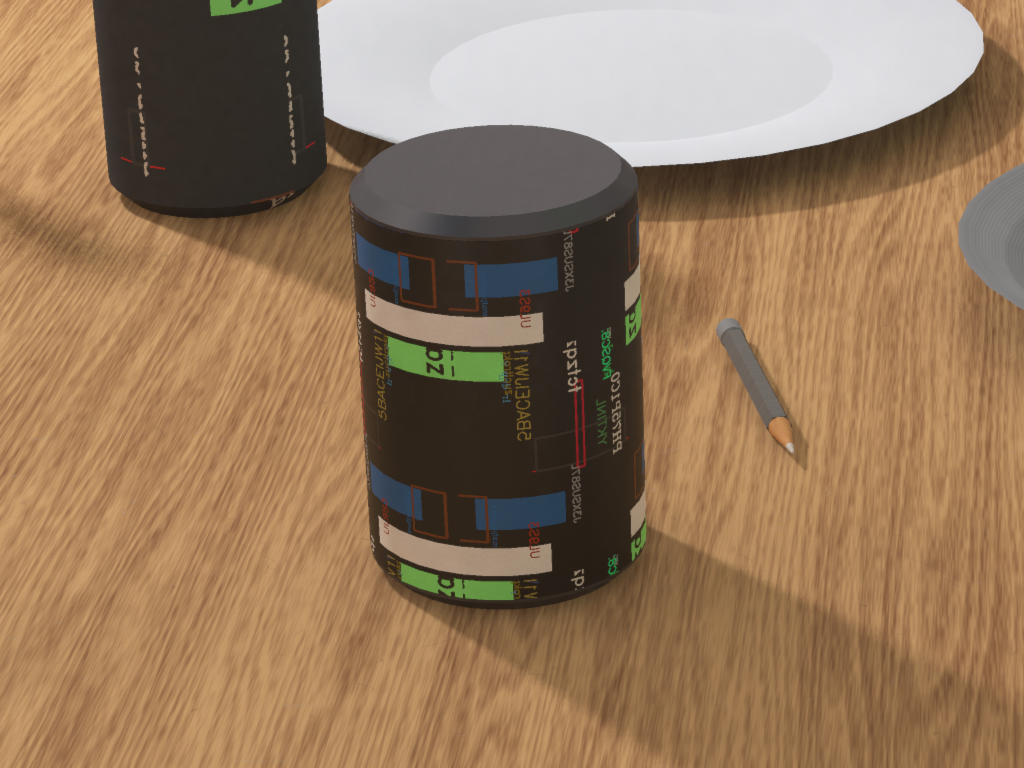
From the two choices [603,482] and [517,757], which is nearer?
[517,757]

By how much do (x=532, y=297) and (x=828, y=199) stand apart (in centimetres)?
31.6

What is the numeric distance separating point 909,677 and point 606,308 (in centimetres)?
12.0

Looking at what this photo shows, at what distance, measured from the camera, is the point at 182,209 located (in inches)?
45.42

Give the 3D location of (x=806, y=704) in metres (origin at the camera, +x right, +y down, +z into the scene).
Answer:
(0.072, 0.079, 0.845)

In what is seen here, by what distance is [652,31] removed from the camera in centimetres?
130.8

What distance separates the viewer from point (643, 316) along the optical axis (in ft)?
3.51

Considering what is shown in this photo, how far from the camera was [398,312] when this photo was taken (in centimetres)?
86.7

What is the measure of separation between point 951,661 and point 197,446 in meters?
0.25

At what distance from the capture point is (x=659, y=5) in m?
1.33

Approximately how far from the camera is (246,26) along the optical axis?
1129mm

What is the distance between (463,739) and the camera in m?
0.83

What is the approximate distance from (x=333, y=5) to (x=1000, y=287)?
38.3 centimetres

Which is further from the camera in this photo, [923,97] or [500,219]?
[923,97]

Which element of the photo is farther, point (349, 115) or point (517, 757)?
point (349, 115)

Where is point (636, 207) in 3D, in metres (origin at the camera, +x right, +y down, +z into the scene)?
(0.032, -0.045, 0.877)

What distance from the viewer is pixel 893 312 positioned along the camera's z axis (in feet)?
3.49

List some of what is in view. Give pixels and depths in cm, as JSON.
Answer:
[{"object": "plate", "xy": [644, 69], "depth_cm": 126.8}, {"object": "can", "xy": [501, 364], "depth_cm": 86.2}]
